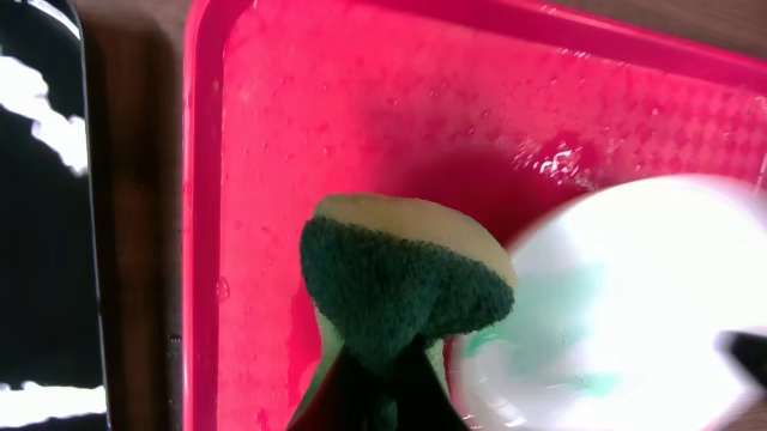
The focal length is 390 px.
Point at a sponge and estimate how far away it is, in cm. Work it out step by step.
Pixel: (405, 267)
Opposite edges: (363, 195), (439, 340)
Size in pixels = √((439 − 363)² + (340 − 195)²) = 164 px
Real size ≈ 3.6 cm
Depth = focal length × real size ÷ size in pixels = 390 × 3.6 ÷ 164 = 8.6 cm
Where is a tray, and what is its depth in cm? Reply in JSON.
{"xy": [488, 107], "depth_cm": 20.9}
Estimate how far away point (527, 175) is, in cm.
22.6
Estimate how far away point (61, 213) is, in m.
0.16
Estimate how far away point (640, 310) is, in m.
0.23
